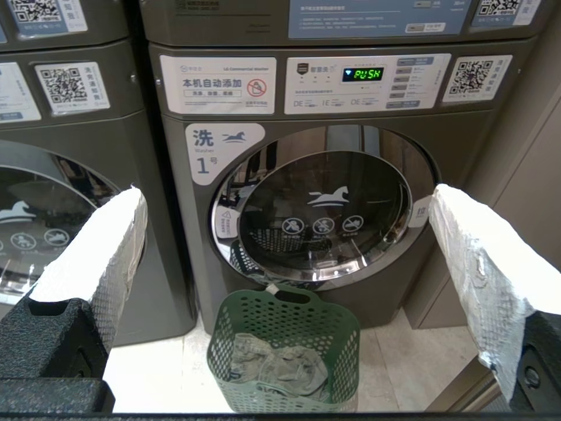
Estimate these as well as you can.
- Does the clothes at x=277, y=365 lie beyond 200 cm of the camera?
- Nope
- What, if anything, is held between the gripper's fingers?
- The gripper isn't holding anything.
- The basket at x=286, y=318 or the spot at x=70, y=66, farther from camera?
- The basket at x=286, y=318
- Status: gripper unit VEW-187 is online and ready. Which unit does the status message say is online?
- The status message says unit VEW-187 is online.
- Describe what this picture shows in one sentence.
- A gripper with two white-covered fingers faces a dark grey front-loading washing machine, with a green basket of clothes on the floor in front of it.
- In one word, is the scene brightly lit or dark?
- Bright
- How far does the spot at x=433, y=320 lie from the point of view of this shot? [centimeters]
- About 133.8 cm
